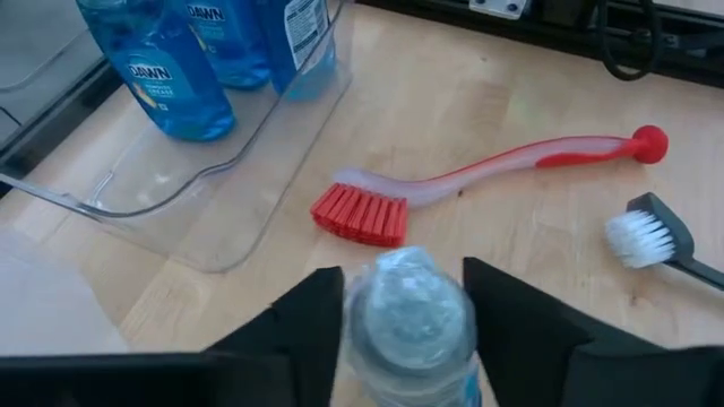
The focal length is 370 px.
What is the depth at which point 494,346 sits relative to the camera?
0.083 meters

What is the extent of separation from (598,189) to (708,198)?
7.7 centimetres

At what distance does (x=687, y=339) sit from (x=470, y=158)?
0.585ft

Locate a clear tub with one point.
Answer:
[170,185]

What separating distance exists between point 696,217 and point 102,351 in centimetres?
41.4

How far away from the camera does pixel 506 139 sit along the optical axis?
0.300 m

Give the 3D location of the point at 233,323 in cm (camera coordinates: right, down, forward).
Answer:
(-8.5, 7.6, 23.7)

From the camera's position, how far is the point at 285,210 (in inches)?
10.89

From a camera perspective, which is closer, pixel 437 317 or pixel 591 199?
pixel 437 317

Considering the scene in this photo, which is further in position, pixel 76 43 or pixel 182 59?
pixel 76 43

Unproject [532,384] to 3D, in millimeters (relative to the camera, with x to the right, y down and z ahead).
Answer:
(31, 33, 68)

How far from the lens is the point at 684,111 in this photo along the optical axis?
0.305 meters

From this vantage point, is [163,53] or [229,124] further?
[229,124]

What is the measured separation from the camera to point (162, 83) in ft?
0.842

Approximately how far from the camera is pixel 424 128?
0.309 meters

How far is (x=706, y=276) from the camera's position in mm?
219

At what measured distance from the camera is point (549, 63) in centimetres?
34.0

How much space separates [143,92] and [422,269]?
265mm
